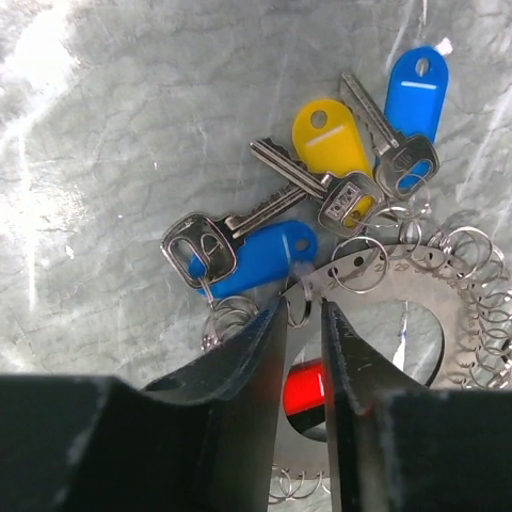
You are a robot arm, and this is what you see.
[request] Please check if the fingers are aligned to the blue tag at (270, 253) within 3 cm. (Y/N)
[reply] Y
[request] what depth is the blue tag at (270, 253) at
Round it.
[reply] The camera is 15 cm from the blue tag at (270, 253).
